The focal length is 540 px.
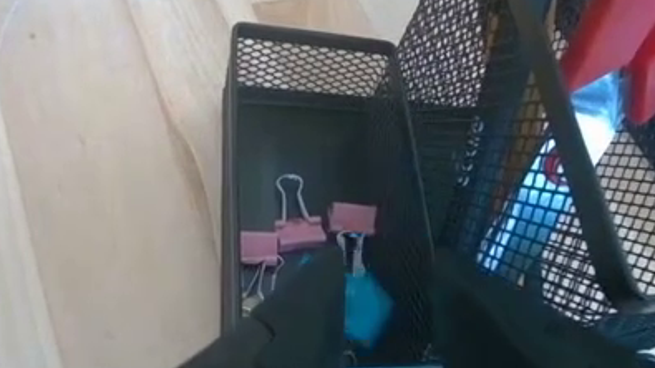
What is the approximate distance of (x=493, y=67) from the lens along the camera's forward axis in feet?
0.407

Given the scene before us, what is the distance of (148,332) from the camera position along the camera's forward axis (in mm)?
156

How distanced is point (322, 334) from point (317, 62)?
0.416 feet

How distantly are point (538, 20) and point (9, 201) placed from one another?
153mm

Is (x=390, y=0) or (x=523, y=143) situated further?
(x=390, y=0)

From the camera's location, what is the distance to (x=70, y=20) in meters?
0.196

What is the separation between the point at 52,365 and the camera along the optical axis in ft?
0.480

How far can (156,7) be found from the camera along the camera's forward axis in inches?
8.22

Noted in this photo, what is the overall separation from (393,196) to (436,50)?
0.047 meters

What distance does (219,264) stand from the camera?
170mm

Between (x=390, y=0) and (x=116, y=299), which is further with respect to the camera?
(x=390, y=0)

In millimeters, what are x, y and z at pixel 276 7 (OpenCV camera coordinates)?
(-21, -73, 224)

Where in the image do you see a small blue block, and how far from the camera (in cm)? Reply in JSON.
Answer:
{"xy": [362, 305], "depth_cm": 17.1}

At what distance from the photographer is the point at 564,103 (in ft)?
0.310

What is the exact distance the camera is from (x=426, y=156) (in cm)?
15.5

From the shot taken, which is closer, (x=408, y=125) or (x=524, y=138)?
(x=524, y=138)

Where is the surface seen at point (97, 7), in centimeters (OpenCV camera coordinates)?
(-8.6, -6.6, 20.2)

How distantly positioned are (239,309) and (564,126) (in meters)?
0.097
